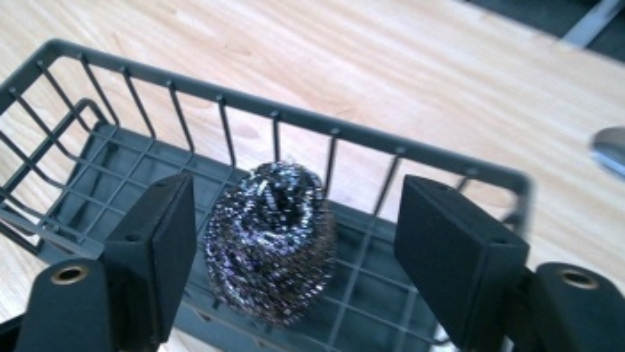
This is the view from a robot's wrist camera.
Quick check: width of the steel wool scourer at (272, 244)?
Roughly 5 centimetres.
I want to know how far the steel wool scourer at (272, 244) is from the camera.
Roughly 13 centimetres.
